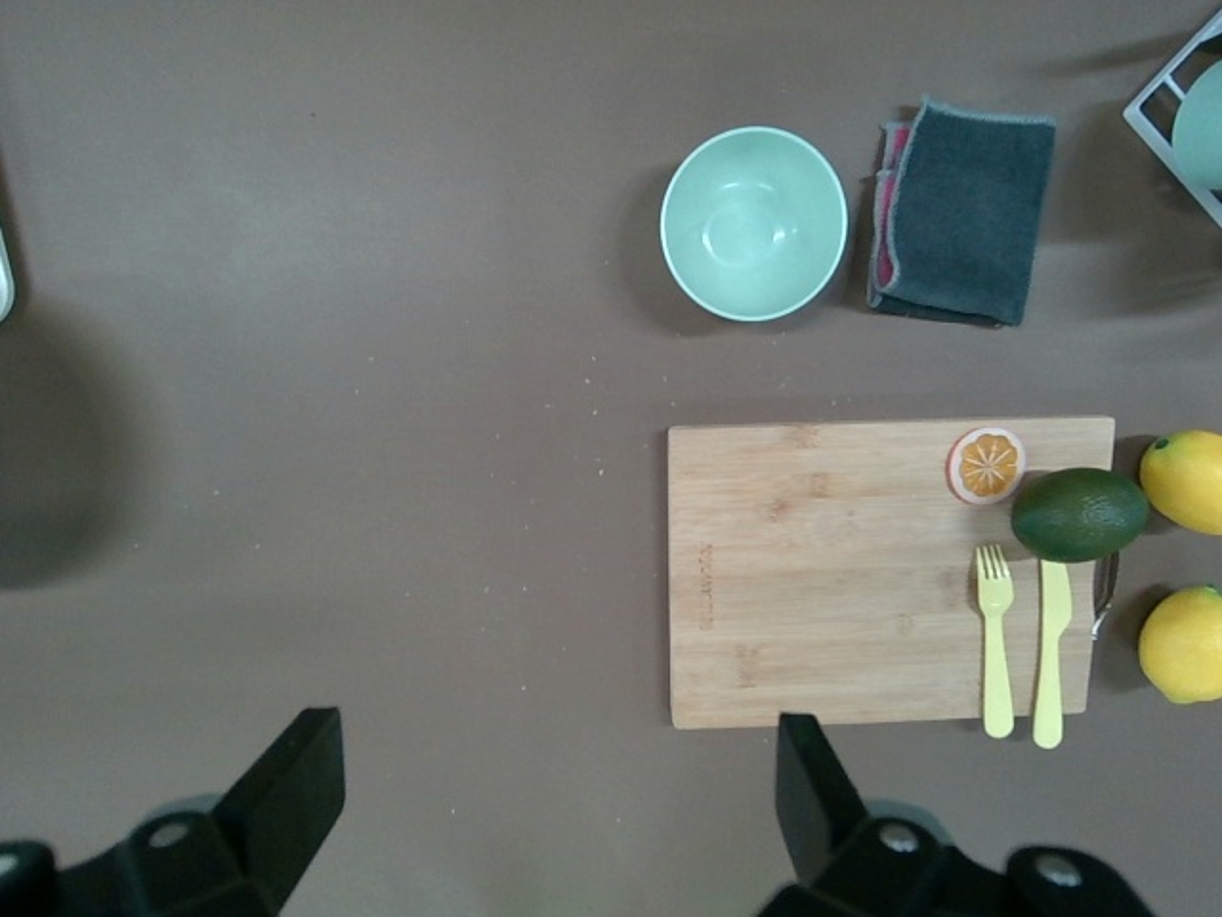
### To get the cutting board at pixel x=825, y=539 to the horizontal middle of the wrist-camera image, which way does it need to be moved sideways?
left

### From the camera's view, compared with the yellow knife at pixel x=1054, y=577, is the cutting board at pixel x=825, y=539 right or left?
left

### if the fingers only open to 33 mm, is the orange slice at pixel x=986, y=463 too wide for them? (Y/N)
Y

